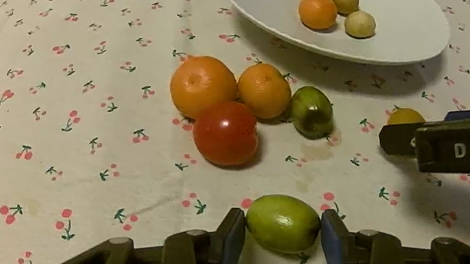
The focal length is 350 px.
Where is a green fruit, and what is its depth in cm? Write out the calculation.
Location: (283, 229)
Endpoints: (274, 252), (289, 195)
Apparent span = √((289 − 274)² + (252 − 195)²) = 59 px
Actual span ≈ 2.7 cm
Depth = focal length × actual span / apparent span = 350 × 2.7 / 59 = 16.0 cm
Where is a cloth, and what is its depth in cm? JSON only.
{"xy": [51, 124], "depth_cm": 20.6}
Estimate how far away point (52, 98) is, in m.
0.220
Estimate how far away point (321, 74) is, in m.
0.276
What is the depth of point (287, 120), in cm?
24.0
